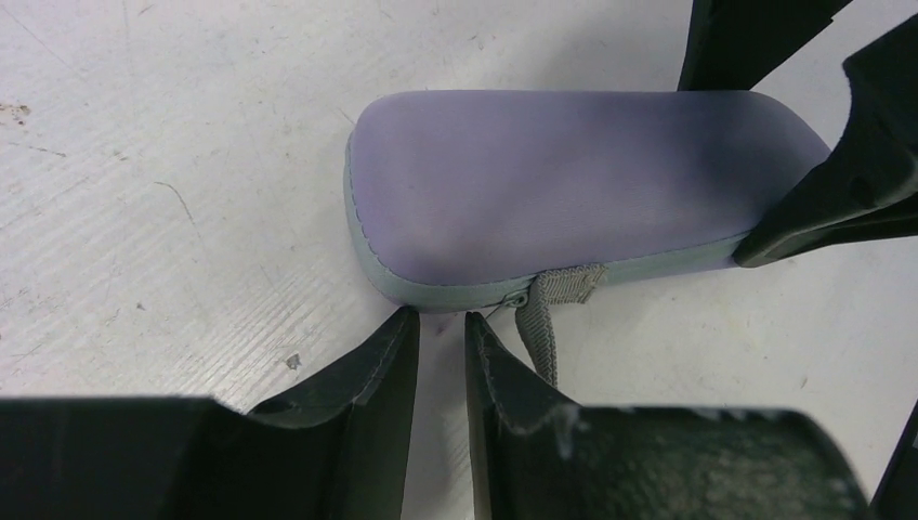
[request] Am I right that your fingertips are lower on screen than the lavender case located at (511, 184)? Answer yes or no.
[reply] yes
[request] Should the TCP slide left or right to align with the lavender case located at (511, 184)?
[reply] right
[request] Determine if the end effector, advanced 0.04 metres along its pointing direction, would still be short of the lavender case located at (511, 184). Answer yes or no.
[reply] no
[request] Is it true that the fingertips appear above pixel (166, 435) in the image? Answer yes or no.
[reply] yes
